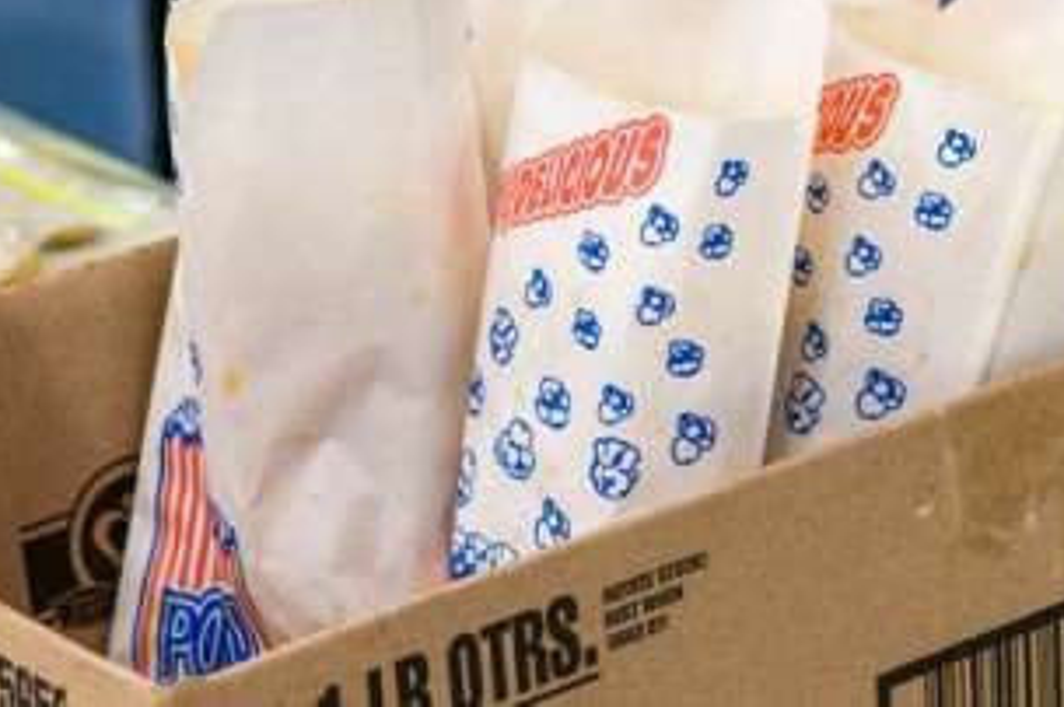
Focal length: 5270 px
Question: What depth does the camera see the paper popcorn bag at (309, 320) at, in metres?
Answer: 1.65 meters

